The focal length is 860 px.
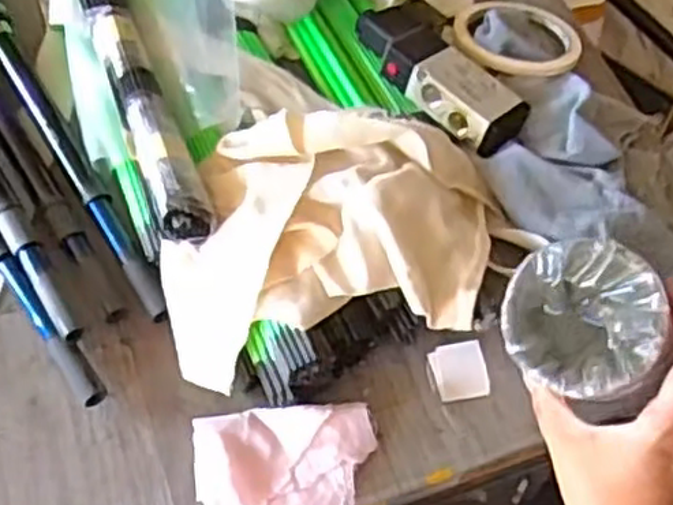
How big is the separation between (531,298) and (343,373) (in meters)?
0.123

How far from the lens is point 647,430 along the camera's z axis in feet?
1.400

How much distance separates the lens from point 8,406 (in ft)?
1.653

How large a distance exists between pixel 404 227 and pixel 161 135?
0.513 ft

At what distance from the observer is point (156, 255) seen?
0.529m

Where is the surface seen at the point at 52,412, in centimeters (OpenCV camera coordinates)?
(-16.6, 9.4, 50.3)

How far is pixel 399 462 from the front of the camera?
1.615 feet

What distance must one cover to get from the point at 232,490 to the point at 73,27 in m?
0.345

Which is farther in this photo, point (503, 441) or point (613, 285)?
point (503, 441)

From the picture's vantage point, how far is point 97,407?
503mm

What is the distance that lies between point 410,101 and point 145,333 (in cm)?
23.6

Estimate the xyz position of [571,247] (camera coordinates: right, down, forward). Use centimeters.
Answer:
(12.4, -0.2, 45.5)

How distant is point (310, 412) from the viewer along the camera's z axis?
19.08 inches

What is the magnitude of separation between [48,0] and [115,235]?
0.707 feet

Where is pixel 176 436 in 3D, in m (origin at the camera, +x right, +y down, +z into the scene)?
(-0.092, 0.106, 0.494)

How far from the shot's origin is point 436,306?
19.74 inches

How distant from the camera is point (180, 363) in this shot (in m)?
0.509

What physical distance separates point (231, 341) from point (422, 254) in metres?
0.122

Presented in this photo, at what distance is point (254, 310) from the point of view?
0.494 meters
